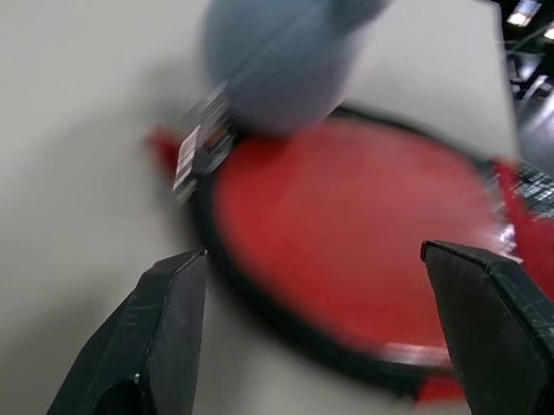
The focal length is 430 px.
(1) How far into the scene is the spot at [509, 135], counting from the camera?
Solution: 31.0 cm
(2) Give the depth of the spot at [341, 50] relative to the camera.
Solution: 15.8 cm
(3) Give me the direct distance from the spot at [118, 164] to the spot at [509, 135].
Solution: 27.3 cm
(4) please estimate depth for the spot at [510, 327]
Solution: 6.9 cm
